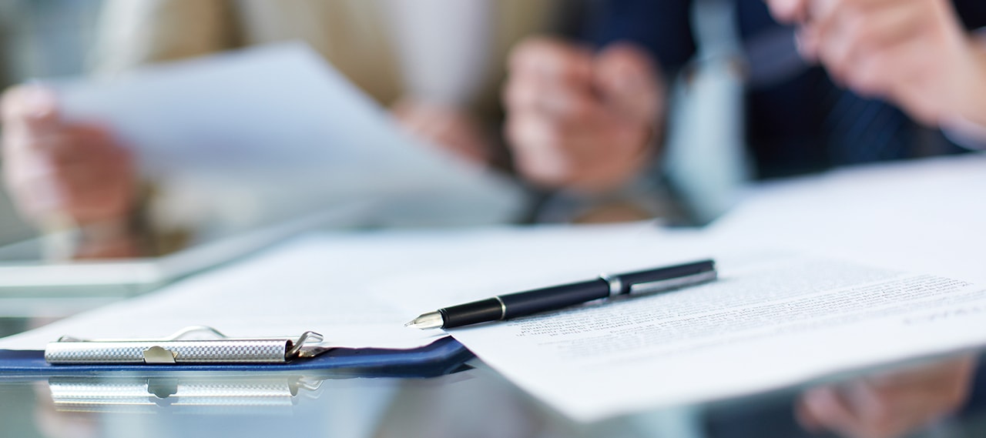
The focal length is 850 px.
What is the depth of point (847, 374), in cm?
19.6
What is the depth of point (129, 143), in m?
0.54
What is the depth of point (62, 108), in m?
0.48
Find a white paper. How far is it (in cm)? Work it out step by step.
Location: (281, 141)
Edges: (60, 94), (521, 200)
Size in the image = sqrt((521 - 60)^2 + (200 - 94)^2) = 473 px
Physical size: about 28.7 cm
Depth = focal length * physical size / size in the image = 850 * 28.7 / 473 = 51.6 cm
